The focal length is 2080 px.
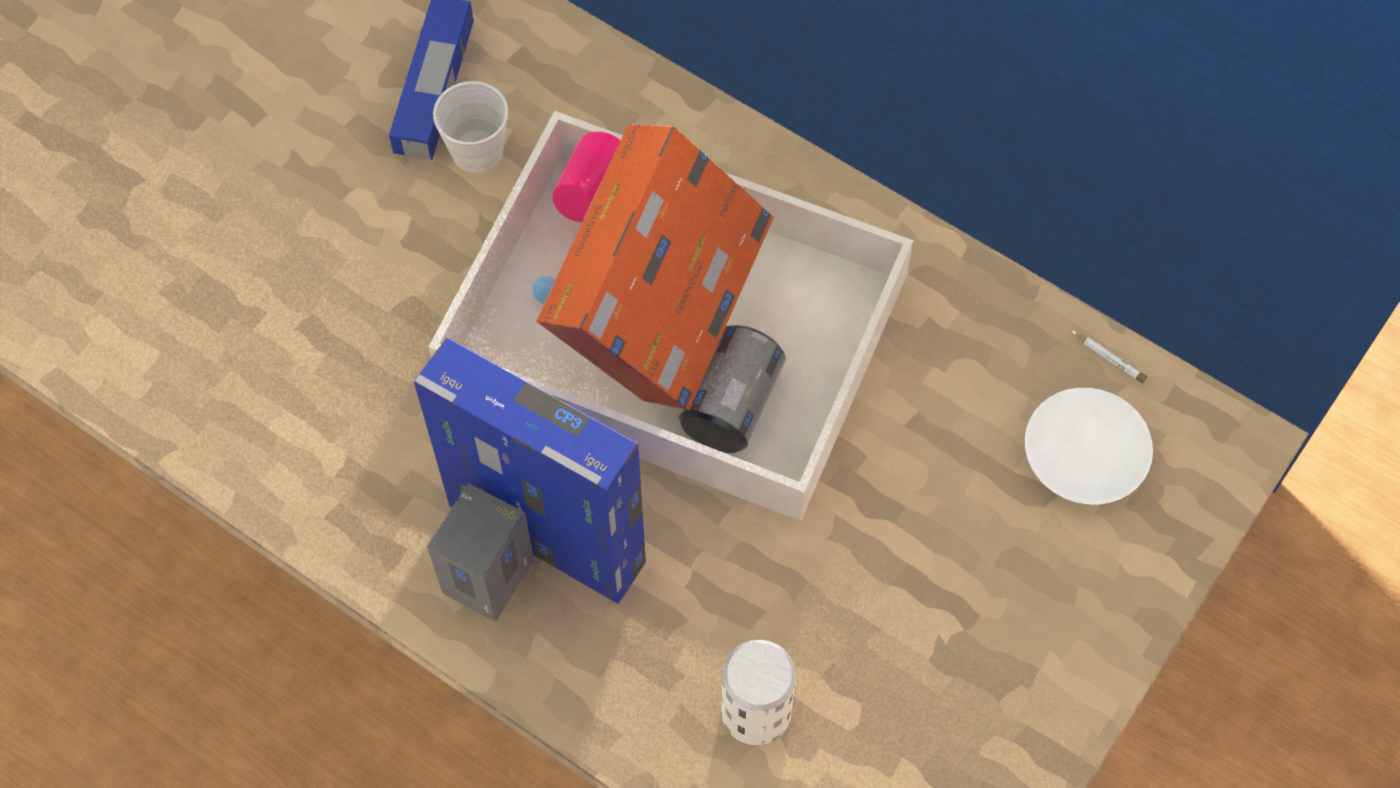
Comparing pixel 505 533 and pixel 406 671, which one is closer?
pixel 505 533

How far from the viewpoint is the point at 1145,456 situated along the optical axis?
206.5 centimetres

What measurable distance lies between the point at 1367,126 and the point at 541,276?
896 mm

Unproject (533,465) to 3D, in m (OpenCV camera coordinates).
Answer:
(-0.145, 0.062, 1.811)

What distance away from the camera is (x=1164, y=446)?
209.1 cm

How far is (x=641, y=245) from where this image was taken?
1.959 meters

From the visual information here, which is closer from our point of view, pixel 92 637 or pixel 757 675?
pixel 757 675

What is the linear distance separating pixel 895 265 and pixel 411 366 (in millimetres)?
504

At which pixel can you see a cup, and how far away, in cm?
[584,174], 211.7 cm

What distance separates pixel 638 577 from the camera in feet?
6.662

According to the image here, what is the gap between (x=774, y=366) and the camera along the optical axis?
2064mm

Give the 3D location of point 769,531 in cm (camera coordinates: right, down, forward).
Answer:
(6.9, 13.6, 205.1)

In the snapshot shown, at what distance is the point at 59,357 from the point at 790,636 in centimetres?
80.4

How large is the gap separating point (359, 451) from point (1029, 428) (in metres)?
0.672

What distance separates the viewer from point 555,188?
2119mm

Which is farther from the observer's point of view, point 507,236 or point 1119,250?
point 1119,250

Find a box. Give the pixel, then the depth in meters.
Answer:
(538, 466), 1.805 meters

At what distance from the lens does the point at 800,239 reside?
2.181 m

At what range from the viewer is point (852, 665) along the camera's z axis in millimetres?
1992
